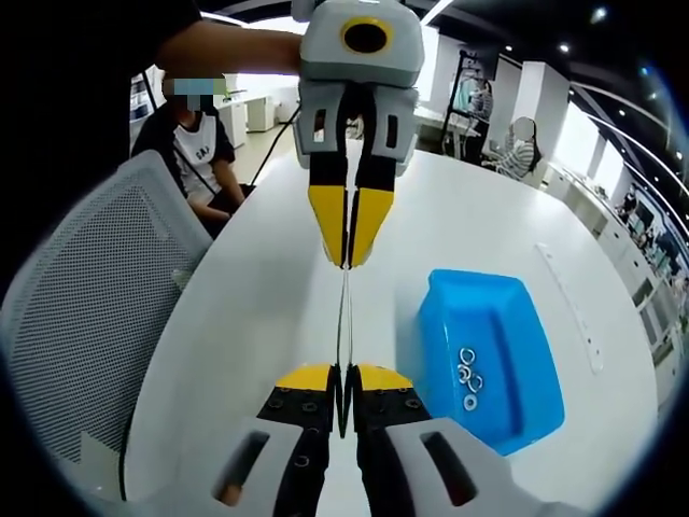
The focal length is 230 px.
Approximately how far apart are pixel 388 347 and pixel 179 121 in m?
0.801

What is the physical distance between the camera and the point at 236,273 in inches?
9.49

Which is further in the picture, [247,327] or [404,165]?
[247,327]

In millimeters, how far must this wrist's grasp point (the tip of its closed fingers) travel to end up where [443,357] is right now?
76

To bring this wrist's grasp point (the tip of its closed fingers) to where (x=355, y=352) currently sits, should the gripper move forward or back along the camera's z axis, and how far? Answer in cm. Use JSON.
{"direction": "forward", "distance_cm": 6.5}

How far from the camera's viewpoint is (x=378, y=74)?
0.356 ft

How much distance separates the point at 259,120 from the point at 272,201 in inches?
155.77

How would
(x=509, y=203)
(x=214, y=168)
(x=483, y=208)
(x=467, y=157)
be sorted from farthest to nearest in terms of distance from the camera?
1. (x=467, y=157)
2. (x=214, y=168)
3. (x=509, y=203)
4. (x=483, y=208)

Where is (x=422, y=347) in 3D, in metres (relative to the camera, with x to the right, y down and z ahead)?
(0.073, 0.080, 0.197)

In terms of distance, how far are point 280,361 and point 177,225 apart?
21.0cm

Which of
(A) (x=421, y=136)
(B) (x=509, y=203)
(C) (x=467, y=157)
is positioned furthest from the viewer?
(A) (x=421, y=136)

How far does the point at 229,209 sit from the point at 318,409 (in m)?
0.835

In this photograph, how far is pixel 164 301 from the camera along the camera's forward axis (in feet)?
0.684

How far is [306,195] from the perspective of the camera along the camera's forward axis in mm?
375

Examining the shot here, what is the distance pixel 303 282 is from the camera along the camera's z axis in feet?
0.790

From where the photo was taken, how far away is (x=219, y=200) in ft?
2.392

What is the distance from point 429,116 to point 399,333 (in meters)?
2.245

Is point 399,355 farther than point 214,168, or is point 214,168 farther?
point 214,168

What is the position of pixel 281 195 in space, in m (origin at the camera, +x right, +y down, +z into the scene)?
(-0.110, -0.117, 0.370)

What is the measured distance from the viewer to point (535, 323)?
0.162 meters

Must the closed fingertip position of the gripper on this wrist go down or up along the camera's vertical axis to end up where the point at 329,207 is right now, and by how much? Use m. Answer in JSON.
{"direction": "up", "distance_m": 0.093}

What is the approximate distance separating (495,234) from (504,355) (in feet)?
0.834

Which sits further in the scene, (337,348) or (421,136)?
(421,136)

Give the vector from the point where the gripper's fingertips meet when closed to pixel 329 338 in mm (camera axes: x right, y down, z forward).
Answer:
(-18, 6, 73)

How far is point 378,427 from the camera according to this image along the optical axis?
5.9 centimetres

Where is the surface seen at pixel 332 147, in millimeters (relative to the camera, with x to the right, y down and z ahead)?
(-8, -70, 124)

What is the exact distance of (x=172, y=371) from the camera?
0.486 ft
